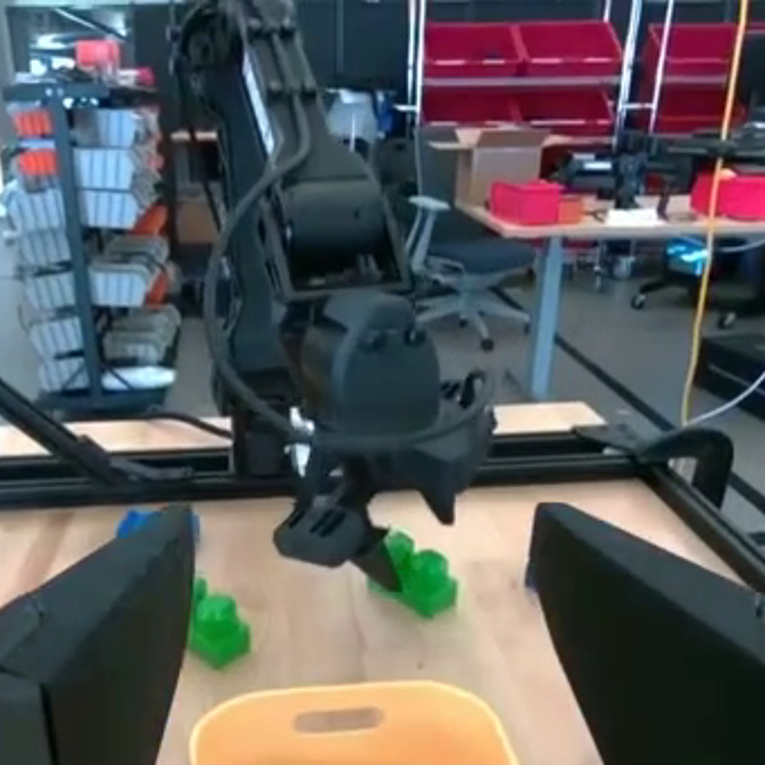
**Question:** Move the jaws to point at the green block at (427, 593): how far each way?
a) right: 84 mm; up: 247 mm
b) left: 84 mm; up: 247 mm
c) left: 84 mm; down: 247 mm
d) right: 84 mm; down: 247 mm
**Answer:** d

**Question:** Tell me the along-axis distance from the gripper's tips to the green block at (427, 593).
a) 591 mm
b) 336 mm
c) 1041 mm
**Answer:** b

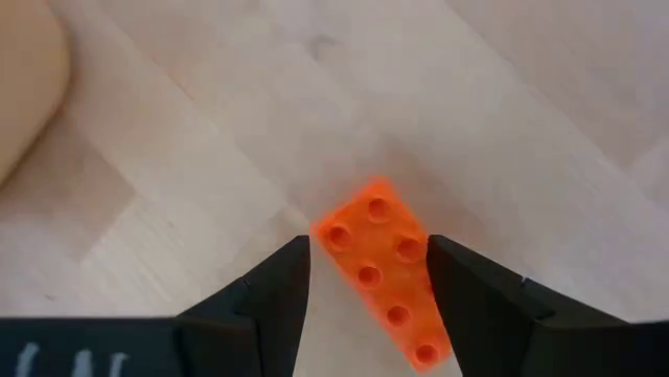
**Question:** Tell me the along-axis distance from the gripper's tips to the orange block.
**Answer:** 8 mm.

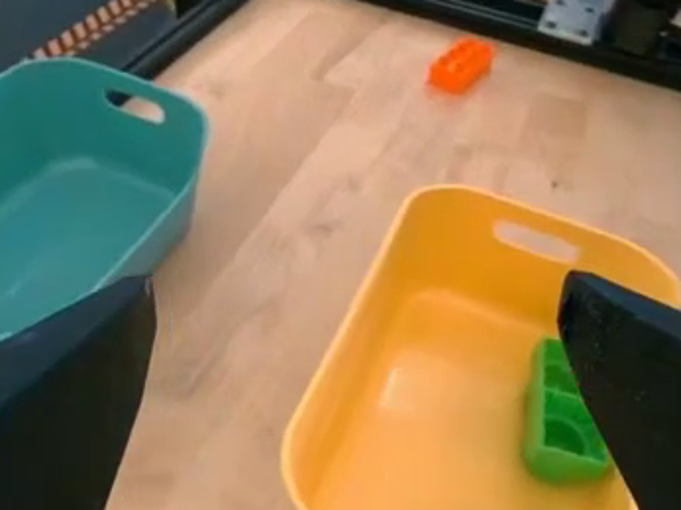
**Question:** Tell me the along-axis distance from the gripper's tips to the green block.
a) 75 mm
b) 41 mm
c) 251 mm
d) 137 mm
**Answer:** d

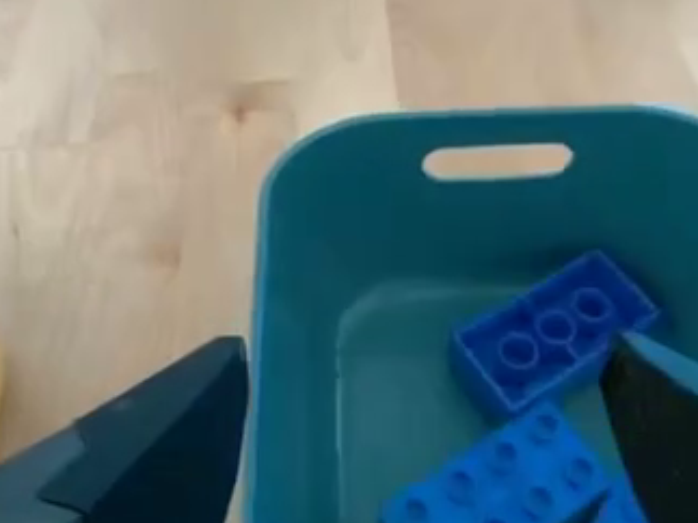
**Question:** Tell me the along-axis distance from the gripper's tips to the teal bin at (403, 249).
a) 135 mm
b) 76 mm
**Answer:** a

